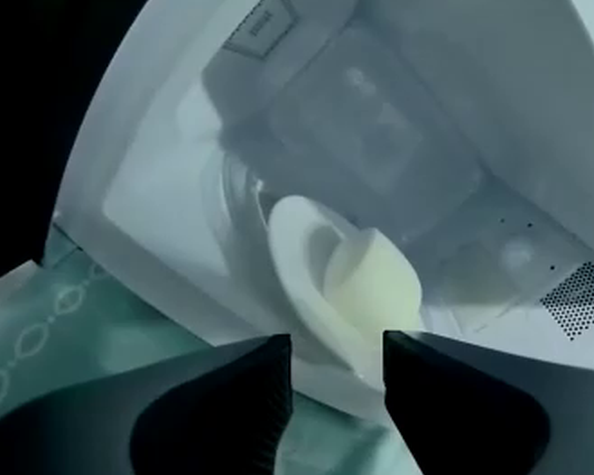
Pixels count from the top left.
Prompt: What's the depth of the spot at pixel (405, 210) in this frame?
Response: ~14.3 inches

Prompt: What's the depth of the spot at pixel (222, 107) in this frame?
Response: ~7.9 inches

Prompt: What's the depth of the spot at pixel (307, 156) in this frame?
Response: ~13.4 inches

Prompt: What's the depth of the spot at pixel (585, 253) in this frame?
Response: ~6.6 inches

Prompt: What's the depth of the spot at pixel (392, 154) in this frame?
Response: ~13.0 inches

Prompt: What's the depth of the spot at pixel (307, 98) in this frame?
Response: ~12.0 inches

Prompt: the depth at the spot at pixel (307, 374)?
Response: ~5.4 inches

